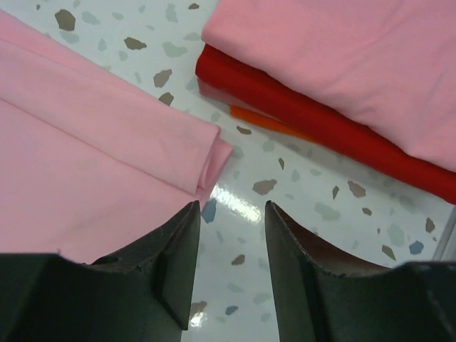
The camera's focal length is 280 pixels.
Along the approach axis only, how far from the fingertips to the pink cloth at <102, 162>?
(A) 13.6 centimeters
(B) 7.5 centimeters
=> (B) 7.5 centimeters
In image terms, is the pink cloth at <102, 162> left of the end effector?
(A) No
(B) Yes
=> (B) Yes
